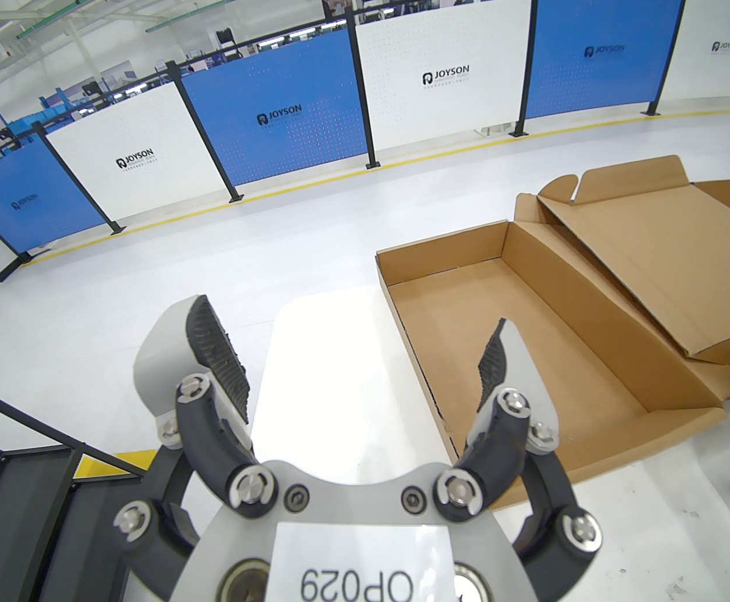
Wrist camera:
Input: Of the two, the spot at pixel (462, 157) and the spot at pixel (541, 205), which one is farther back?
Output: spot at pixel (462, 157)
